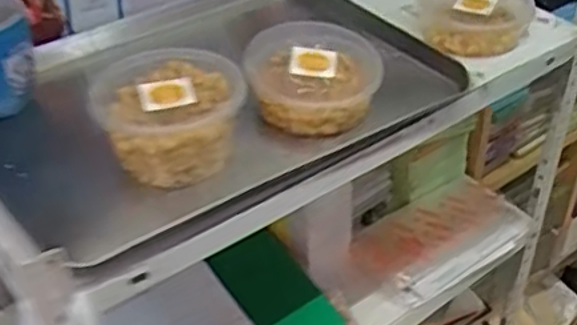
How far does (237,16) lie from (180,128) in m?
0.313

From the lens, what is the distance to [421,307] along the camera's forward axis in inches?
33.09

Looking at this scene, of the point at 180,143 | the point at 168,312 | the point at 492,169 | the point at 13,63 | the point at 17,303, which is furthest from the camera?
the point at 492,169

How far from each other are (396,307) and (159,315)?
0.270 m

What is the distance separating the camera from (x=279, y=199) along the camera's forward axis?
1.917 ft

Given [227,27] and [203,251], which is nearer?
[203,251]

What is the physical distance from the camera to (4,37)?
62.4 cm

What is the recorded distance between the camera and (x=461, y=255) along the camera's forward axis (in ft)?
2.922

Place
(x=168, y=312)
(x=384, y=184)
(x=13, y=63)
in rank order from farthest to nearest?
1. (x=384, y=184)
2. (x=168, y=312)
3. (x=13, y=63)

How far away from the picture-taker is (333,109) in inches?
24.35

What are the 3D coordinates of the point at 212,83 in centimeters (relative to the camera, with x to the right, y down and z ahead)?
(-6.0, -6.3, 60.3)

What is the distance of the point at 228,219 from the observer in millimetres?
560

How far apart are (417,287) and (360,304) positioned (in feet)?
0.226

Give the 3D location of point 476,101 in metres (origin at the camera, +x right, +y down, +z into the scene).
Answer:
(0.176, -0.057, 0.698)

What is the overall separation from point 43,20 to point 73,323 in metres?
0.335

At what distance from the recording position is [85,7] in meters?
0.733

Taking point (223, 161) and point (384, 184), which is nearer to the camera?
point (223, 161)

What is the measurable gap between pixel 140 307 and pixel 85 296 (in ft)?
0.687

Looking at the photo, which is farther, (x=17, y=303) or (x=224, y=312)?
(x=224, y=312)

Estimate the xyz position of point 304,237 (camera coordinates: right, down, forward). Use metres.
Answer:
(0.017, 0.080, 0.801)

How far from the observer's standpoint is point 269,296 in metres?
0.891

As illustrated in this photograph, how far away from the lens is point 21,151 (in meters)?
0.672

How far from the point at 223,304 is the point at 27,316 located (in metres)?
0.251
